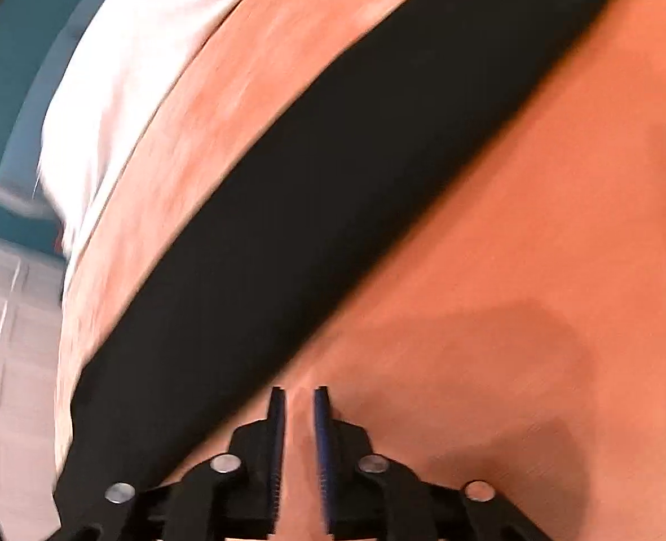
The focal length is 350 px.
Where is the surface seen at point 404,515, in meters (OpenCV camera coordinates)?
(0.016, 0.050, 0.058)

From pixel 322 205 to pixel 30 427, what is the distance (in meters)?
1.636

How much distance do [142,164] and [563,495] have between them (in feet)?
2.481

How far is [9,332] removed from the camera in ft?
3.806

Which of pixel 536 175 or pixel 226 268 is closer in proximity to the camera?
pixel 536 175

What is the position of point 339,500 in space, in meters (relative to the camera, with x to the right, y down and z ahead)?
(0.003, 0.053, 0.067)

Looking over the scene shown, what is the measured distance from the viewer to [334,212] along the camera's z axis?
0.157 metres

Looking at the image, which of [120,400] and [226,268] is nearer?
[226,268]

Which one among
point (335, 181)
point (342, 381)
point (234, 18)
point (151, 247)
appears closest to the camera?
point (342, 381)

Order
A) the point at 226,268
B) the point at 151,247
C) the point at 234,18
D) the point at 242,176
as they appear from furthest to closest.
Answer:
the point at 234,18 → the point at 151,247 → the point at 242,176 → the point at 226,268

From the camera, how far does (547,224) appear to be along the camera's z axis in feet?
0.320

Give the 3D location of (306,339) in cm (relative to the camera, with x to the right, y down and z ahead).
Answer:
(-1.2, 3.1, 15.1)

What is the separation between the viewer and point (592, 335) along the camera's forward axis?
0.078 m

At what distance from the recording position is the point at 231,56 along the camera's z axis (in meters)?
0.449

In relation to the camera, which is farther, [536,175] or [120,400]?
[120,400]

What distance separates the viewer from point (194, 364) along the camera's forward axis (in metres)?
0.194

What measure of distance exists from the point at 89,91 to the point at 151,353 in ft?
3.156

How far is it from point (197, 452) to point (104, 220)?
2.743 feet

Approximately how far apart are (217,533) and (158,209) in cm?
40.9

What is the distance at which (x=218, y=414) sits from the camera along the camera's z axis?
6.60 inches

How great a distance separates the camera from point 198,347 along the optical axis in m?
0.197

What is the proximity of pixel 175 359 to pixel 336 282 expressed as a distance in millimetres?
136

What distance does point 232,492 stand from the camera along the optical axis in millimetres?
67
